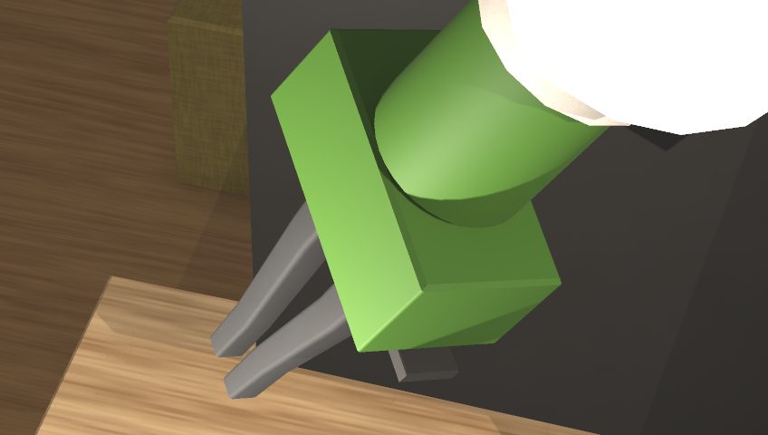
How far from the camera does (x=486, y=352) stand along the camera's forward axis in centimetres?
138.9

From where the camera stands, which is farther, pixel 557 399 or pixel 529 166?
pixel 557 399

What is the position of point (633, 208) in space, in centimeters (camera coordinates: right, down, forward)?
(10.8, -0.4, 129.8)

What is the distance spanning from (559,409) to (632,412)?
36 mm

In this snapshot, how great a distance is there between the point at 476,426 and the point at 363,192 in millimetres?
551

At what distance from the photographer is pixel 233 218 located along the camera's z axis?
2.758m

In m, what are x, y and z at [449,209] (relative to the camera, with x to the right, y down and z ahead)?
(0.022, -0.003, 0.988)

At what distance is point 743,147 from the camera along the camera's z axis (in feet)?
4.118

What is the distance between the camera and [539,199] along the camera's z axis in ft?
4.301

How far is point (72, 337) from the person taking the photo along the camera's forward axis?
265.1cm

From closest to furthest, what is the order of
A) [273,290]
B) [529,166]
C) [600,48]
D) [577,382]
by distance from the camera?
[600,48], [529,166], [273,290], [577,382]

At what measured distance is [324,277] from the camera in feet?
4.547

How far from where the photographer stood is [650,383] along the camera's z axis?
137.1 centimetres

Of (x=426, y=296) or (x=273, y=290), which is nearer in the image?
(x=426, y=296)

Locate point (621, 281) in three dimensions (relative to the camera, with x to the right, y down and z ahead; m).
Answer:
(0.106, 0.028, 1.331)

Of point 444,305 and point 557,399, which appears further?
point 557,399

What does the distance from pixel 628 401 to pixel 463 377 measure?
8.0 cm

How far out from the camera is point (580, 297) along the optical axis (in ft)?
4.415

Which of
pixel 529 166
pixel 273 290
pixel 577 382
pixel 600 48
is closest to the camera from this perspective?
pixel 600 48

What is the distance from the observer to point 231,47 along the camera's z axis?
8.691ft

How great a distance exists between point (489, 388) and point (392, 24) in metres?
0.219

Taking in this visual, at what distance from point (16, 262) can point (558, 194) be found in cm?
147.1

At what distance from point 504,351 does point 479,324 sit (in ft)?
1.197
